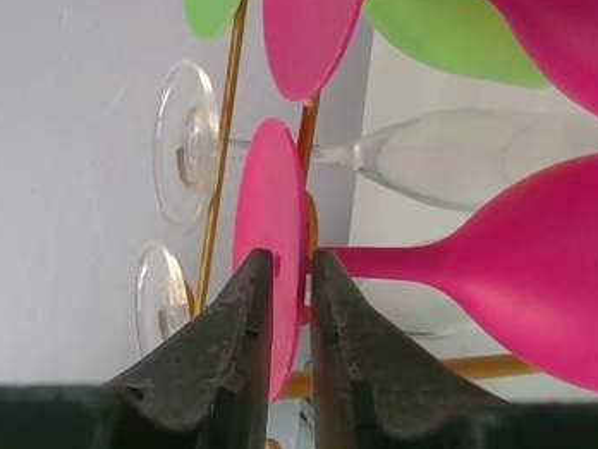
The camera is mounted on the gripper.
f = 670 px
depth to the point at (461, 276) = 186mm
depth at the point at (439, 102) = 650mm
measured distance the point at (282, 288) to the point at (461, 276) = 58mm
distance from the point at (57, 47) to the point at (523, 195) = 590mm
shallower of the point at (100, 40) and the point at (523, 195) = the point at (523, 195)
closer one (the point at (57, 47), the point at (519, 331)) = the point at (519, 331)
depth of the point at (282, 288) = 154mm
